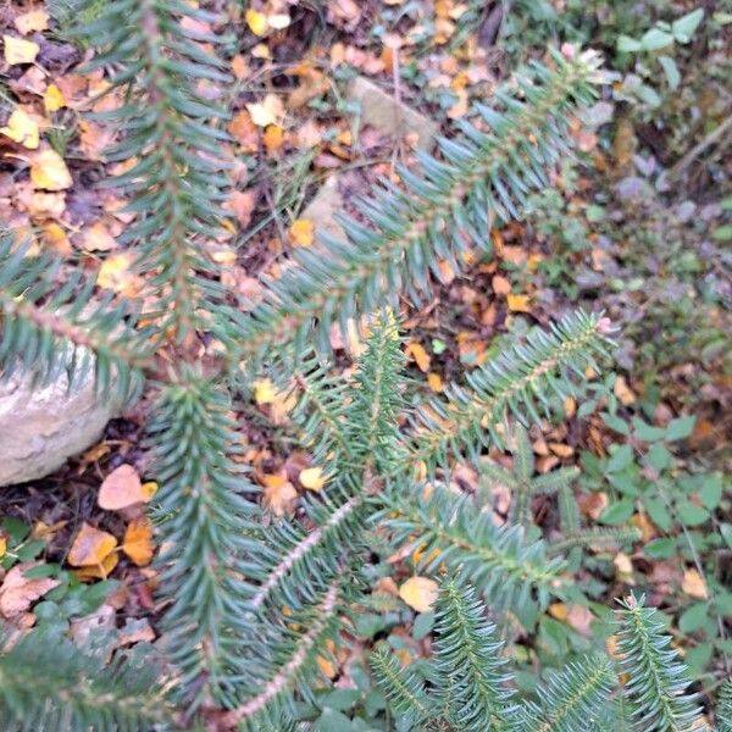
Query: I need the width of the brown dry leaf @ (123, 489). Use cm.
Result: 3 centimeters
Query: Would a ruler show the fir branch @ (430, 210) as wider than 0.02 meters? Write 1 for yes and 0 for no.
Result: 1
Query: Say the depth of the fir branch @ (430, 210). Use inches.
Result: 21 inches
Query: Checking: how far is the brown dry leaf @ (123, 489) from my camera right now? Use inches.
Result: 36 inches
